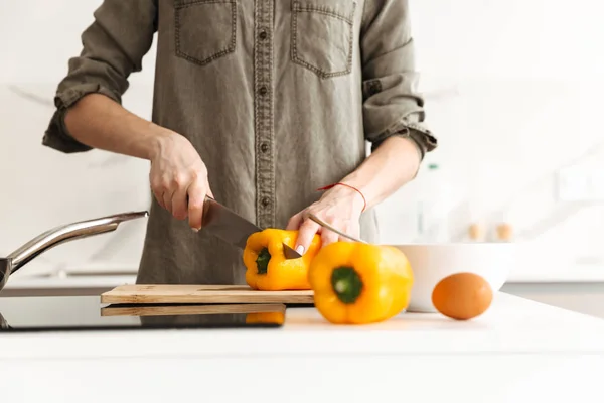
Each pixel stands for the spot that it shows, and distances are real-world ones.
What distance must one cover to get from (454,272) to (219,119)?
0.69 meters

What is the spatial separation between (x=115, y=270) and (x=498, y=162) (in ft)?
4.82

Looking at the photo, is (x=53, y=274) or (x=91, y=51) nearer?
(x=91, y=51)

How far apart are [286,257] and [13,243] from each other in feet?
6.49

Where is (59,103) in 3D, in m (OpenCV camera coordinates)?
(-0.44, -0.18, 1.27)

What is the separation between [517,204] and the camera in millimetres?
2670

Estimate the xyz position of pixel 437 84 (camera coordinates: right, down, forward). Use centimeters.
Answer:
(52, -45, 270)

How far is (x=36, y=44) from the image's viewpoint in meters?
2.65

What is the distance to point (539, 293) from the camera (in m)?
2.32

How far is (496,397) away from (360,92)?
896mm

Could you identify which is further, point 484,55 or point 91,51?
point 484,55

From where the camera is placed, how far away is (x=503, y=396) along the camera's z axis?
0.58 m

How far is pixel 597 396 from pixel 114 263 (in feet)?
7.15

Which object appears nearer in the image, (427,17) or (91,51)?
(91,51)

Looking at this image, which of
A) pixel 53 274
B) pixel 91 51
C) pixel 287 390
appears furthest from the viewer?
pixel 53 274

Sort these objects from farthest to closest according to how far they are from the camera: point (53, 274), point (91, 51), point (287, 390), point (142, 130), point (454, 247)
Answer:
1. point (53, 274)
2. point (91, 51)
3. point (142, 130)
4. point (454, 247)
5. point (287, 390)

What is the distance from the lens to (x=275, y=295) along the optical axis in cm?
82

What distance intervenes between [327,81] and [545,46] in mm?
1720

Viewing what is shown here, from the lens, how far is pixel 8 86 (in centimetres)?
264

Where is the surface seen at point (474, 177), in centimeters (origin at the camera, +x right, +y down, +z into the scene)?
(66, -9, 268)

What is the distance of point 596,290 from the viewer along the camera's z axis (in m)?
2.33

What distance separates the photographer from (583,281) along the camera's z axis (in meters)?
2.31

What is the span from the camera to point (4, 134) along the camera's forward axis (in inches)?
103
